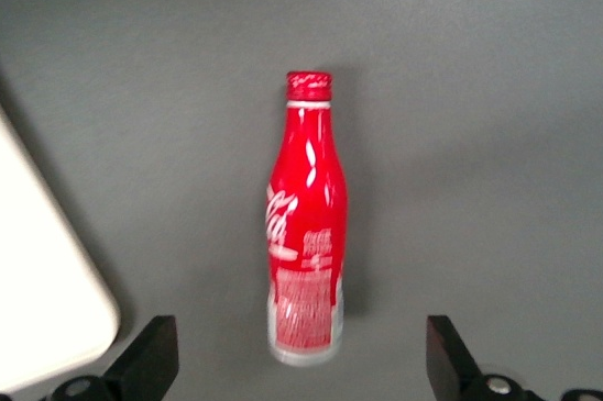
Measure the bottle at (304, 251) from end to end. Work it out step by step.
Physical span ≈ 17.9 cm
Edges: (300, 365), (312, 72)
Span in pixels = √((312 − 300)² + (365 − 72)²) = 293 px
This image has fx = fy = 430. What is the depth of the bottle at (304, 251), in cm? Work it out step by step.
Depth = focal length × physical span / span in pixels = 430 × 17.9 / 293 = 26.3 cm
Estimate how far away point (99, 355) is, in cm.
31.1
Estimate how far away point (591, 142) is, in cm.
28.3
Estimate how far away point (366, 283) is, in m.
0.305
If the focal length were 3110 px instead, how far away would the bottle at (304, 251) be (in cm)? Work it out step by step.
Depth = focal length × physical span / span in pixels = 3110 × 17.9 / 293 = 190.0 cm
